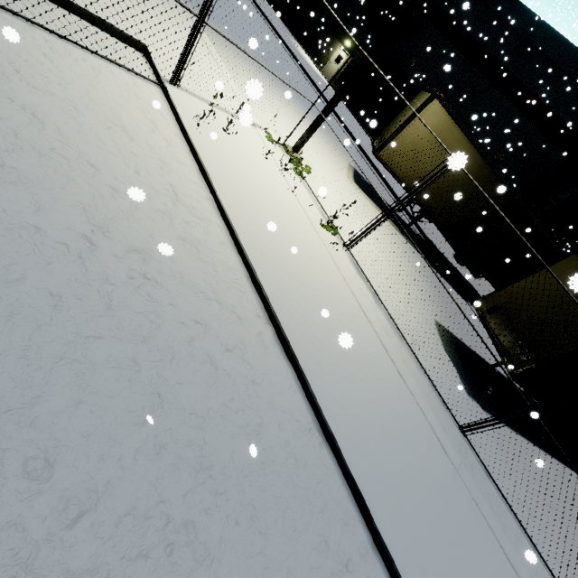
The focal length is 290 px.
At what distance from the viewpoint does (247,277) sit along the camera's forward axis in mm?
4418

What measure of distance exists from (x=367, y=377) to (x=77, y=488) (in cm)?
390

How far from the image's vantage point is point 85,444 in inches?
85.0

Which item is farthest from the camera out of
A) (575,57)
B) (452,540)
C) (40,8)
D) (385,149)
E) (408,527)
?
(575,57)

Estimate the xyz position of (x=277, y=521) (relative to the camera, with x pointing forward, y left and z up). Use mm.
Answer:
(2760, 108, -2221)

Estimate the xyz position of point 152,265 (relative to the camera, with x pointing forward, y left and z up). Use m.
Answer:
(3.42, 1.62, 0.28)

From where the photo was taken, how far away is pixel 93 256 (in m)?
3.00

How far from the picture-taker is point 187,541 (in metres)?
2.24

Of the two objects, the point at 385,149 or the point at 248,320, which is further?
the point at 385,149

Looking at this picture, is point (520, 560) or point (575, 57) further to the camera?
point (575, 57)

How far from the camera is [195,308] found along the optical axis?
11.4 feet

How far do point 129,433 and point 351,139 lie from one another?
19823 mm

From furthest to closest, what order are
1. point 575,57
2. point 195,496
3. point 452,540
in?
point 575,57 → point 452,540 → point 195,496

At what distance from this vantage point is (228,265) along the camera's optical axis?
14.0ft

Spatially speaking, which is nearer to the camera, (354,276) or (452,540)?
(452,540)

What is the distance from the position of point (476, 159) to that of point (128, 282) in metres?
12.7

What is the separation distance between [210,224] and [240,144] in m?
3.02

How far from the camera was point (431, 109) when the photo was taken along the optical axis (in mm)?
10305

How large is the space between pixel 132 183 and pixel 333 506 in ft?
15.4

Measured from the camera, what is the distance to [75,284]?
2723mm

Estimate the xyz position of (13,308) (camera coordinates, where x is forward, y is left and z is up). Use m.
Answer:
(2.32, 2.21, -0.16)

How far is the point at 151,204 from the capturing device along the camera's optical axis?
154 inches

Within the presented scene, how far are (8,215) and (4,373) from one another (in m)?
1.52
